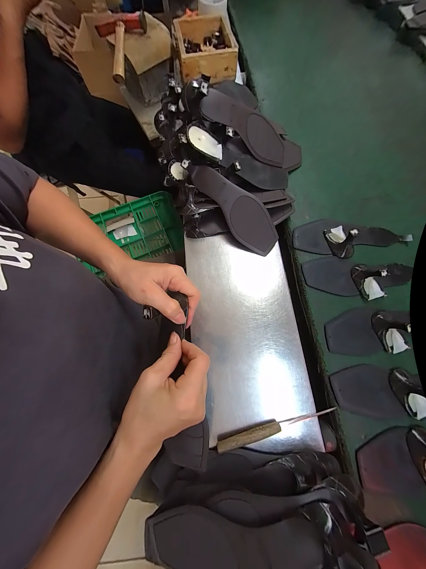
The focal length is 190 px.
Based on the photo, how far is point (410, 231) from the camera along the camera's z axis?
1.358 feet

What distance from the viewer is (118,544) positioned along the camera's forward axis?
882 mm

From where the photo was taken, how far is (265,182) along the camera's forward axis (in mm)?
413

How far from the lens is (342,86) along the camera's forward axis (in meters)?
0.52

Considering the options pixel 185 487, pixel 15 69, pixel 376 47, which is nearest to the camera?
pixel 185 487

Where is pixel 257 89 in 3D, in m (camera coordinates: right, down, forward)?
(0.134, -0.586, 0.564)

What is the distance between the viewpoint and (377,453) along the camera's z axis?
30.6cm

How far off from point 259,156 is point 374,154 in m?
0.33

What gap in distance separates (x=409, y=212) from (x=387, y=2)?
950 mm

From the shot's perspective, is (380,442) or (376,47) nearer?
(380,442)

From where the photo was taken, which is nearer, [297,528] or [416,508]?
[297,528]

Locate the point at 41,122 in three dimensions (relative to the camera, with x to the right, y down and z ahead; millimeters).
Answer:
(-500, -471, 546)

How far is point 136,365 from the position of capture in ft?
0.92

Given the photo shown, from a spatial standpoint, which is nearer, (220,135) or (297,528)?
(297,528)

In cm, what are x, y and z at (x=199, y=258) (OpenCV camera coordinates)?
(-2.8, -5.4, 38.5)

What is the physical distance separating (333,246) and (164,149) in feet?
1.42

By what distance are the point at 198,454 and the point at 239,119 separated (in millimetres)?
574

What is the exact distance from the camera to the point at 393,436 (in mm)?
313

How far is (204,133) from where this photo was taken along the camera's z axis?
1.154 feet

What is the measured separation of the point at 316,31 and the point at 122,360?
3.703 ft

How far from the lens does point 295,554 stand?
0.21 m

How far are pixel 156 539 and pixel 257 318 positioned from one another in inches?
13.29

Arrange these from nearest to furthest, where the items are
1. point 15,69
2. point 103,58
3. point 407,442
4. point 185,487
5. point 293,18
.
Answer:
point 185,487 → point 407,442 → point 15,69 → point 293,18 → point 103,58
